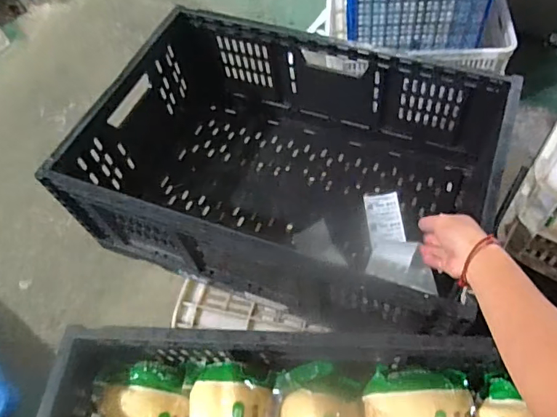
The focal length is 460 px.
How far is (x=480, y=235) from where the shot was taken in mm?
464

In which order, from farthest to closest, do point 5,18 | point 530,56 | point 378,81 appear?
point 5,18
point 530,56
point 378,81

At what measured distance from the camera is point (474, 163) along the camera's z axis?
792 mm

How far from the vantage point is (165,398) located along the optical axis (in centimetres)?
55.3

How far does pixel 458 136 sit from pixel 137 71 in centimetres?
54.9

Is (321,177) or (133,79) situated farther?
(321,177)

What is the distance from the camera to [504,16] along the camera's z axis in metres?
1.341

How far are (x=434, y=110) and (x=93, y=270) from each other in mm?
1161

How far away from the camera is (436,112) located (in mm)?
756

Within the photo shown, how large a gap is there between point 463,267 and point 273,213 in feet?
1.359

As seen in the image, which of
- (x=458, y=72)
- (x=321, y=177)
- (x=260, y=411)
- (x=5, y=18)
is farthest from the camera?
(x=5, y=18)

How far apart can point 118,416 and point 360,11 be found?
1170 millimetres

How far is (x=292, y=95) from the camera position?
0.870m

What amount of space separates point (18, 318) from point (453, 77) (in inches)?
54.61

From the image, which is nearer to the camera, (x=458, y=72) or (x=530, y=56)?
(x=458, y=72)

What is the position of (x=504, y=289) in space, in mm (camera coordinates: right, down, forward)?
(208, 74, 403)

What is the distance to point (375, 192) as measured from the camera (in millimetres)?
816

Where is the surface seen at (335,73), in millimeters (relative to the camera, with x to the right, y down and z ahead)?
(98, -229, 771)

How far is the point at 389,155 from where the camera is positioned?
33.70 inches

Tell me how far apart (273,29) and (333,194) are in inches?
11.76

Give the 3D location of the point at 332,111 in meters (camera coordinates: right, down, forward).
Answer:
(0.104, -0.185, 0.863)

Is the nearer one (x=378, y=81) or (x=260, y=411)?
(x=260, y=411)

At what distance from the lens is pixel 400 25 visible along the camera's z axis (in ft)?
4.305
